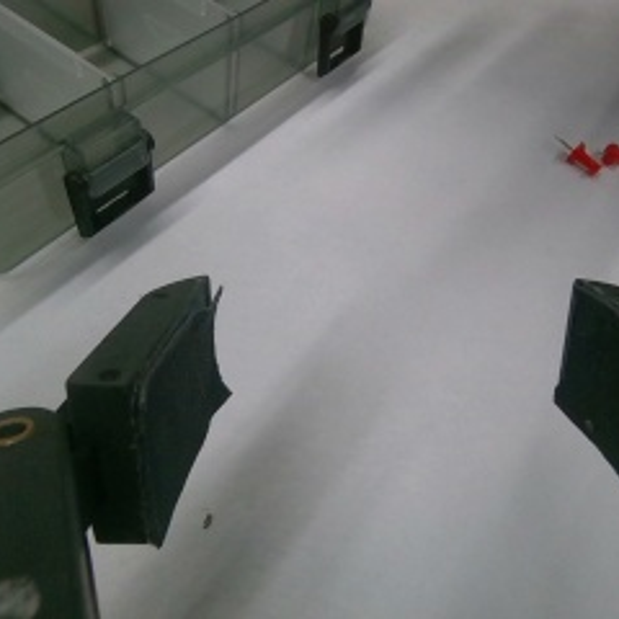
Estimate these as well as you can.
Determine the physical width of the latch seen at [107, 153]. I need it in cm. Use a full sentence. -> To grasp the latch seen at [107, 153], the gripper must open about 2.5 cm.
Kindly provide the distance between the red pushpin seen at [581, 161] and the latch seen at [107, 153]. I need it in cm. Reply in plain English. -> Straight-line distance, the red pushpin seen at [581, 161] to the latch seen at [107, 153]: 18.0 cm.
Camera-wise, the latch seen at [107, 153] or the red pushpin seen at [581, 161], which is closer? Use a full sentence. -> Comparing the latch seen at [107, 153] and the red pushpin seen at [581, 161], the smaller distance from the camera belongs to the latch.
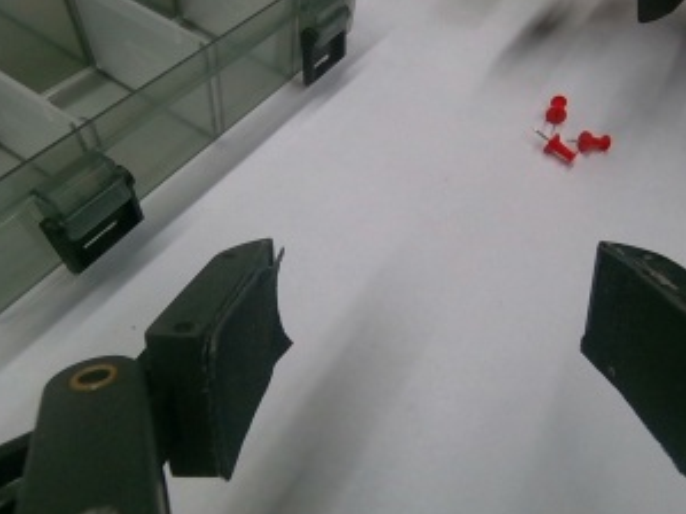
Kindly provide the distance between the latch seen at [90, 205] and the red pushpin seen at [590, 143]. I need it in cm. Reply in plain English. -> Straight-line distance, the latch seen at [90, 205] to the red pushpin seen at [590, 143]: 19.8 cm.
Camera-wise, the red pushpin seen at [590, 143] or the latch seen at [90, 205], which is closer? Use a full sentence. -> Comparing the red pushpin seen at [590, 143] and the latch seen at [90, 205], the smaller distance from the camera belongs to the latch.
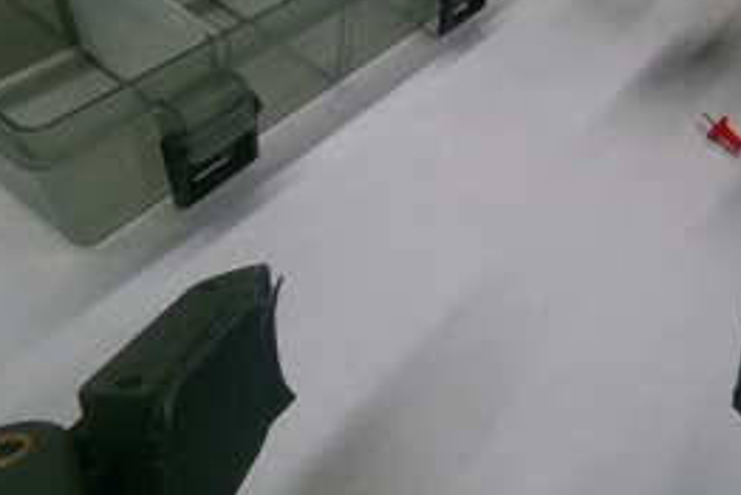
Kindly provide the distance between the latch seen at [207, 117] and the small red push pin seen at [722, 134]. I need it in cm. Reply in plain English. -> Straight-line distance, the latch seen at [207, 117] to the small red push pin seen at [722, 134]: 18.0 cm.
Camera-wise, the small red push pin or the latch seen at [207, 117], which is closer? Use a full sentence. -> Comparing the small red push pin and the latch seen at [207, 117], the smaller distance from the camera belongs to the latch.
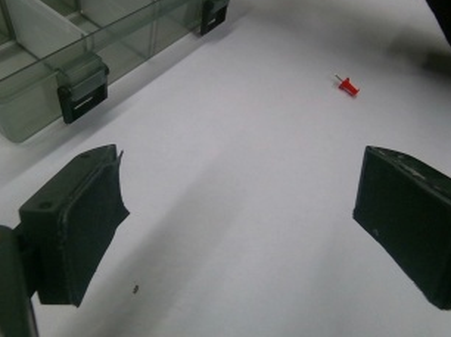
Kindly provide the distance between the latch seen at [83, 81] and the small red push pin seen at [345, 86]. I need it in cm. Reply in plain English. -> Straight-line distance, the latch seen at [83, 81] to the small red push pin seen at [345, 86]: 17.9 cm.
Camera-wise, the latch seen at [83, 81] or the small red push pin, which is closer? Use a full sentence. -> Comparing the latch seen at [83, 81] and the small red push pin, the smaller distance from the camera belongs to the latch.
